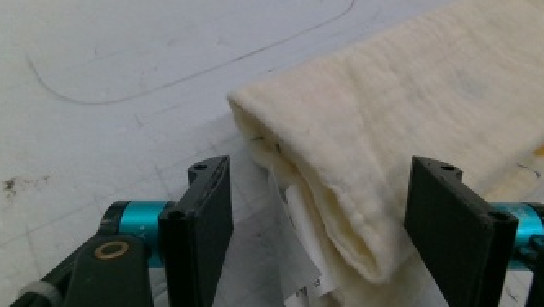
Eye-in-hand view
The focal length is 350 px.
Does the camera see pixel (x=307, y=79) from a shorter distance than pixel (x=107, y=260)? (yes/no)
No
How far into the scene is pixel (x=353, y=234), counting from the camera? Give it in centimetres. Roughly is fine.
Around 9 cm
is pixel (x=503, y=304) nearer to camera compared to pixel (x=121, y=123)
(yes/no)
Yes
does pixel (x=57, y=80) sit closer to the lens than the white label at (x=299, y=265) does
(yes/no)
No
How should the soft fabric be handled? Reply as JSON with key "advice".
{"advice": "Grip the folded edge gently and lift slowly so it does not unfold or snag."}
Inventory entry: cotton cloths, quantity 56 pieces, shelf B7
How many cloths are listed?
56 pieces
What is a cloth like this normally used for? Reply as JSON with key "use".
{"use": "wiping, drying or covering things"}
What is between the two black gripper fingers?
A folded cream cloth with a tag
